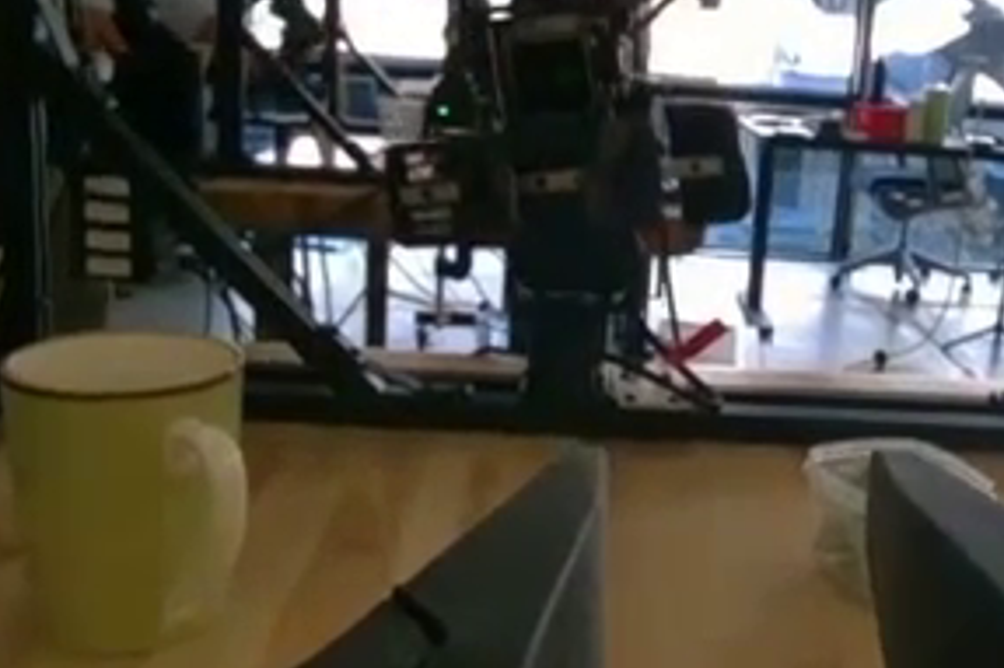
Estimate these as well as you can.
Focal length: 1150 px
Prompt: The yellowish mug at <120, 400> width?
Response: roughly 8.9 centimetres

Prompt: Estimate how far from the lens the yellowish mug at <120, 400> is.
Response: roughly 43.8 centimetres

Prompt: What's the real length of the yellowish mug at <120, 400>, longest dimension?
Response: roughly 13.3 centimetres

